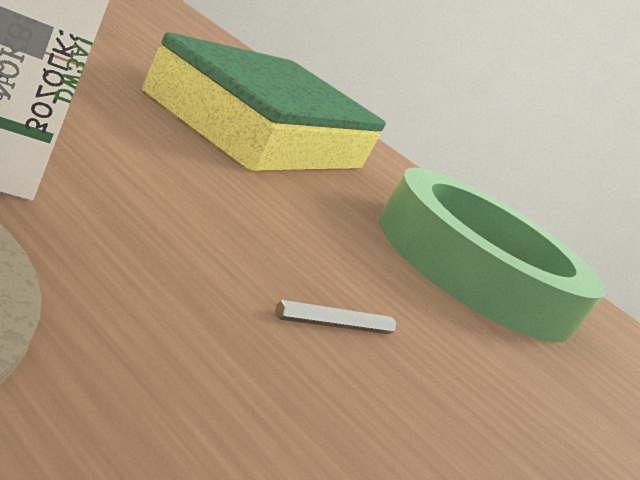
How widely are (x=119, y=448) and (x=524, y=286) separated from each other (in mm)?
192

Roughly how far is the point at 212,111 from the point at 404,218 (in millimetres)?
94

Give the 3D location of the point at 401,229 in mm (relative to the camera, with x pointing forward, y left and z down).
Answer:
(309, -35, -5)

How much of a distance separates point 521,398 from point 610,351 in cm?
11.3

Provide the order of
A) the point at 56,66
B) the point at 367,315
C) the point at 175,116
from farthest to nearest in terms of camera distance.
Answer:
the point at 175,116
the point at 367,315
the point at 56,66

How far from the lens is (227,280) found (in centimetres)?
21.3

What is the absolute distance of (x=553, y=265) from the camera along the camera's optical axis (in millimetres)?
350

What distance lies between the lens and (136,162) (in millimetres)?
256

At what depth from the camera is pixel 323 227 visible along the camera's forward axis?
0.954 ft

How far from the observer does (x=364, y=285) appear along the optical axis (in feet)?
0.852

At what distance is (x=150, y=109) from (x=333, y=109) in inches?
3.42

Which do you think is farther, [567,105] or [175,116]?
[567,105]

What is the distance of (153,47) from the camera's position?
0.410 m

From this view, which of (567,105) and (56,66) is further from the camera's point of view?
(567,105)

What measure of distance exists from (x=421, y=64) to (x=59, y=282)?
122.12 inches

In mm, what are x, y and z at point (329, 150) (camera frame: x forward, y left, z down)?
(349, -5, -43)

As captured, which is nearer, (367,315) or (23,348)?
(23,348)

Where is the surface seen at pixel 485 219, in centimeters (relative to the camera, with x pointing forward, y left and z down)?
(37.1, -8.5, -1.1)

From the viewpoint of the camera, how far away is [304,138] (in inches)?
12.66

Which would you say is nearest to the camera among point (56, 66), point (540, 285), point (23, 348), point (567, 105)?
point (23, 348)

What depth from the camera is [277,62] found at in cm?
38.2

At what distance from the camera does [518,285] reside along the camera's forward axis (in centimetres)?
28.5

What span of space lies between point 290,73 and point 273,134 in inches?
3.36
